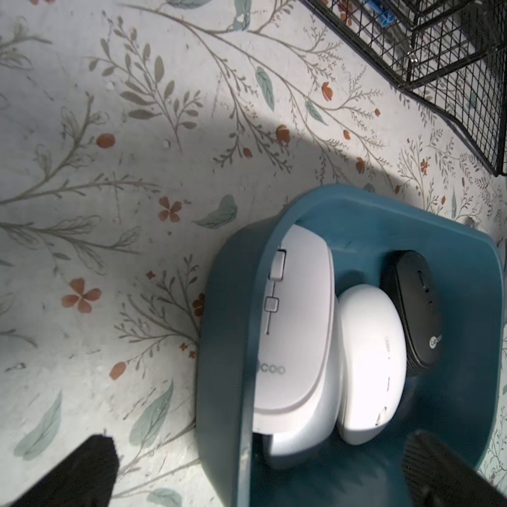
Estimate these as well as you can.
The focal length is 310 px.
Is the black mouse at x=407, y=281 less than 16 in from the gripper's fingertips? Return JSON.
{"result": true}
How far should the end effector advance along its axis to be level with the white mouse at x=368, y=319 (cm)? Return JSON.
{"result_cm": 10.7}
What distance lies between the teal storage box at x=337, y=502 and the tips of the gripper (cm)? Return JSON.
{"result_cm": 11.8}
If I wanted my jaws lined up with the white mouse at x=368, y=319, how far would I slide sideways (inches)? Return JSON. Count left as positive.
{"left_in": -3.0}
